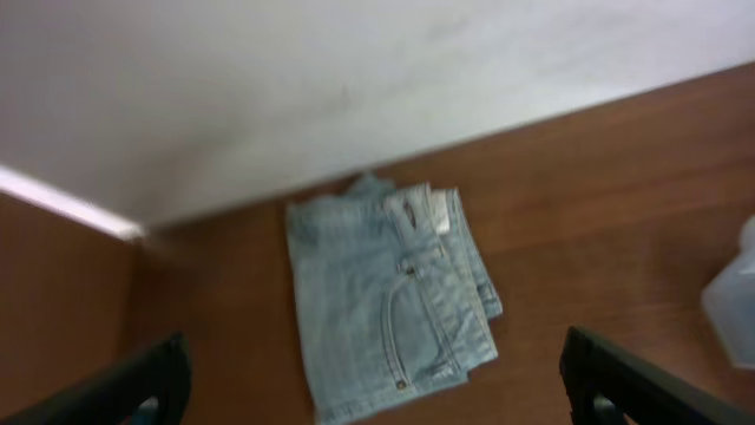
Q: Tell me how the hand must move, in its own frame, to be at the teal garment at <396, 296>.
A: 0.020 m to the right, 0.186 m down and 0.255 m forward
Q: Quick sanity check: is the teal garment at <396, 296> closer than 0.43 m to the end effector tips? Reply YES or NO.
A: YES
